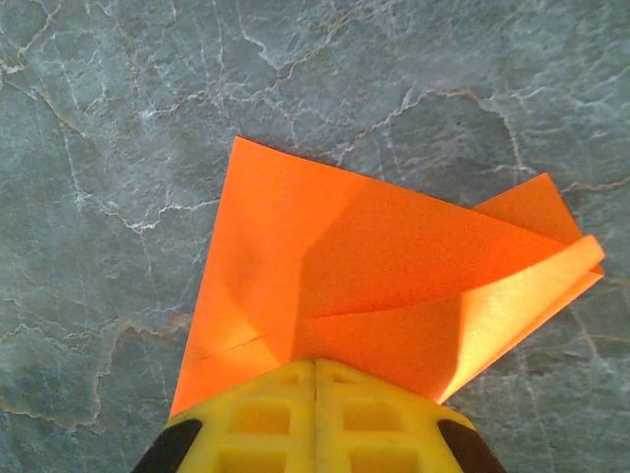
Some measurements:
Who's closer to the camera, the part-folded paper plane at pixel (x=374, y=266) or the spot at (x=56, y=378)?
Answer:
part-folded paper plane at pixel (x=374, y=266)
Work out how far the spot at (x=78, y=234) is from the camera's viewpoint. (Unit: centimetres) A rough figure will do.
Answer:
12
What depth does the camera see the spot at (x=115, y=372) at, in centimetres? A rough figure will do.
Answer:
13
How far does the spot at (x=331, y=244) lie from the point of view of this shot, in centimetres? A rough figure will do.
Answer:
8
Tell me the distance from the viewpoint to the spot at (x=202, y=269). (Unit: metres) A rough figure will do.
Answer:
0.10
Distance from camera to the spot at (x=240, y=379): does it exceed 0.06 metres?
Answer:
yes
